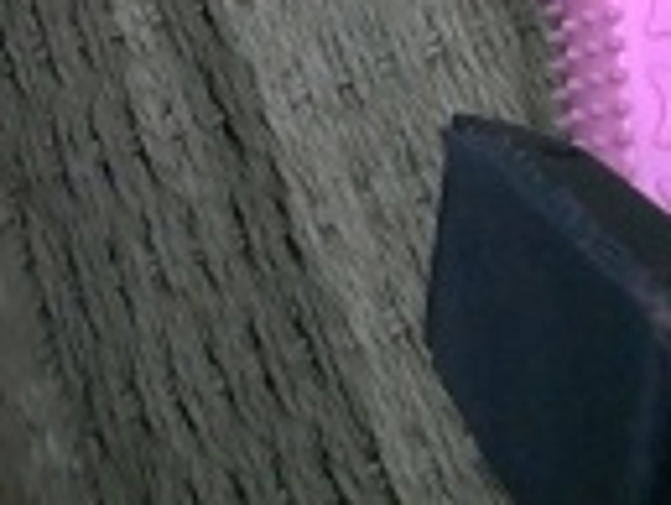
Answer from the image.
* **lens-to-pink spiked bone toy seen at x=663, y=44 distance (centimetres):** 22.3
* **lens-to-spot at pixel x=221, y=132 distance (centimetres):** 24.2
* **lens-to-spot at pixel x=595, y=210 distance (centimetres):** 8.9
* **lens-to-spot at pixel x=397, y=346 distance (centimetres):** 24.1
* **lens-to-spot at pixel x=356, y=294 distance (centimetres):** 24.1
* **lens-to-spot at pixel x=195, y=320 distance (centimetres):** 23.8
